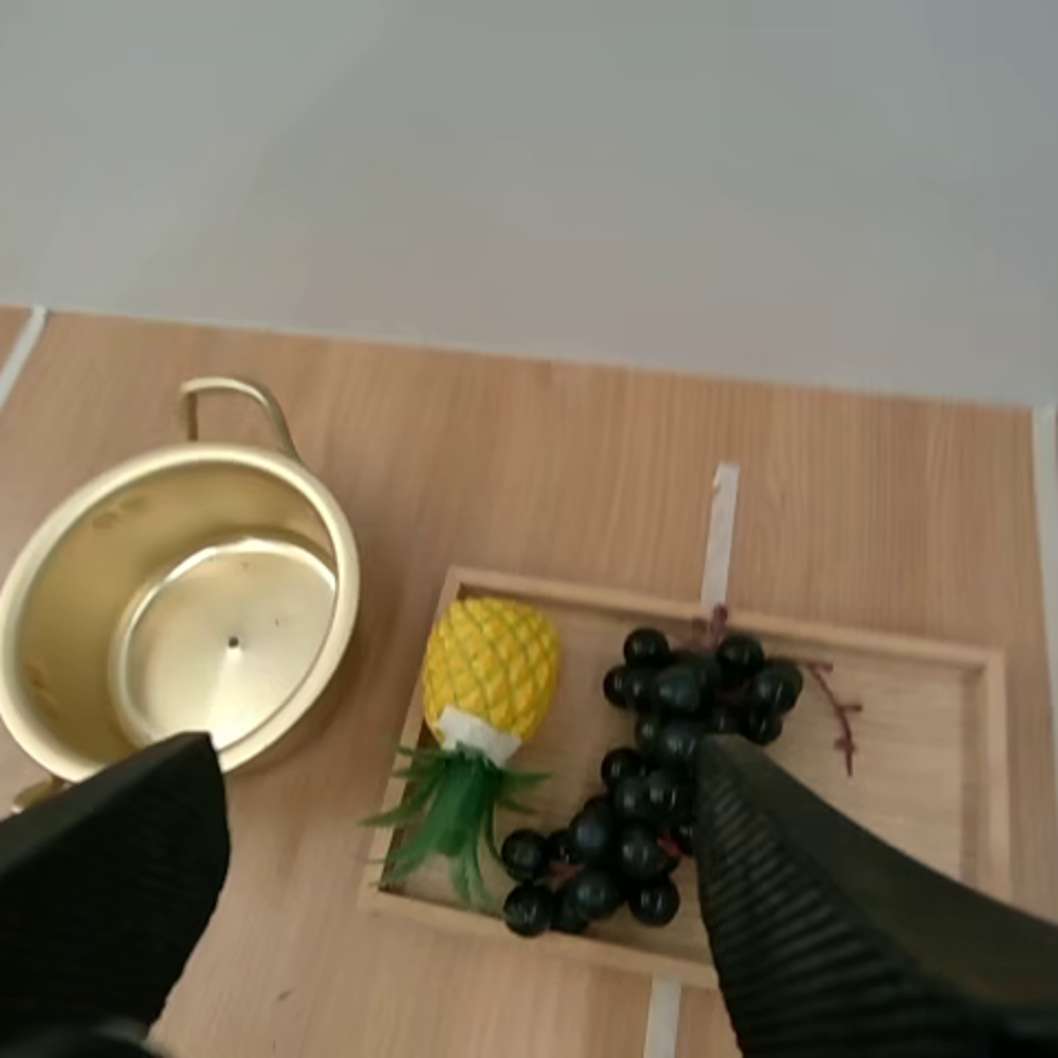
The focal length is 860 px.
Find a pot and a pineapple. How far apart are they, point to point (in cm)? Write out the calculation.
Pot: at (186, 596), depth ≈ 44.5 cm
Pineapple: at (494, 651), depth ≈ 35.7 cm
Gap in the image plane ≈ 16.9 cm
Depth gap = 44.5 − 35.7 = 8.8 cm
Distance = √(gap in the image plane² + depth gap²) = √(16.9² + 8.8²) = 19.1 cm
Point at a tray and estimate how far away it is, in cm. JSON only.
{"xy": [926, 787], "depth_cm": 37.2}
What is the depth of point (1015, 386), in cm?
44.7
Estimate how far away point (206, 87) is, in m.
0.37
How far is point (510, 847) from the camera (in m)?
0.35
